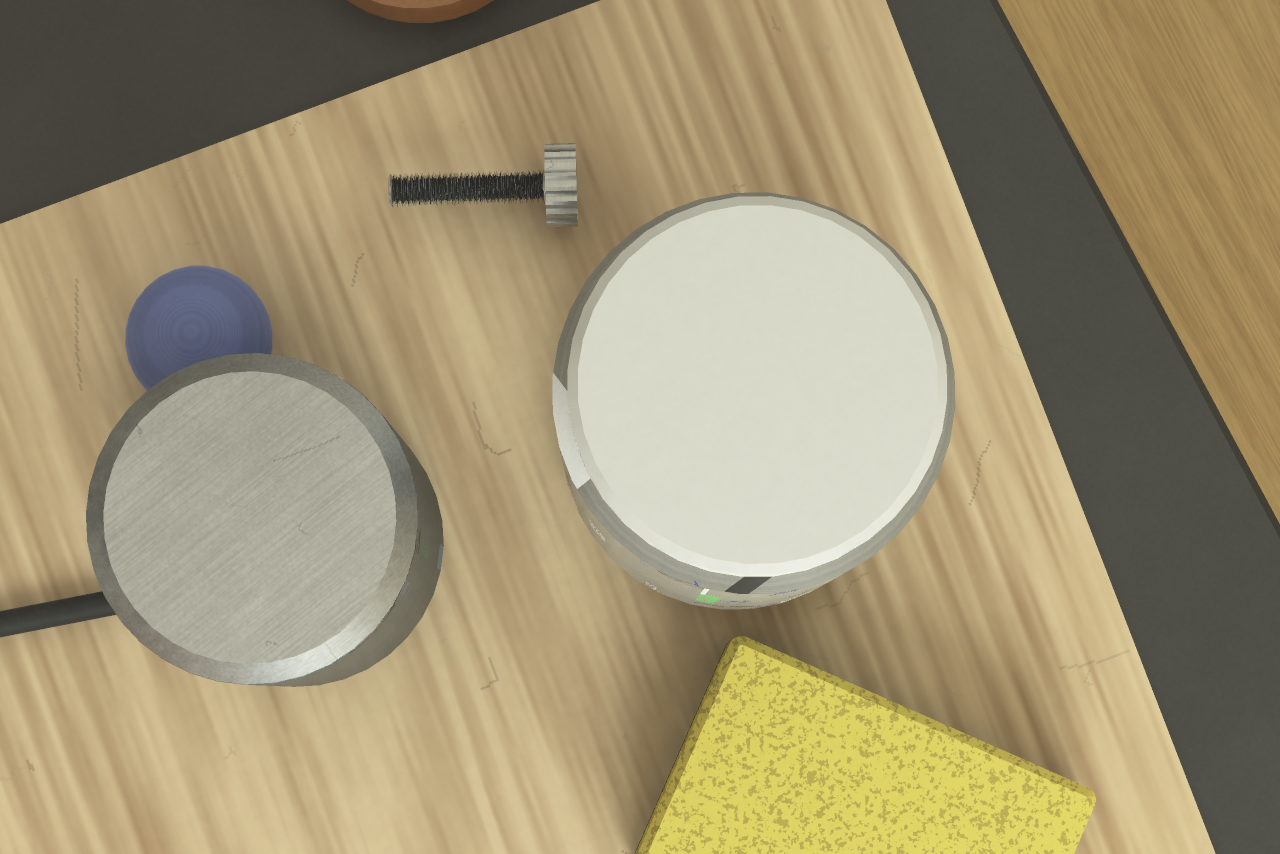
The depth of the ball at (193, 322) is 841 millimetres.
The distance from the camera to the jar at (751, 399) is 721 millimetres.
The extra depth of the point at (1263, 818) over the can at (263, 524) is 120 millimetres.
In camera coordinates, the bolt at (503, 187) has a depth of 864 millimetres.
The distance between the camera and the point at (595, 468) comes out to 720 millimetres.
In camera coordinates, the point at (168, 441) has a depth of 750 millimetres.
Of the point at (723, 344) and the point at (1234, 107), the more distant from the viewpoint is the point at (1234, 107).
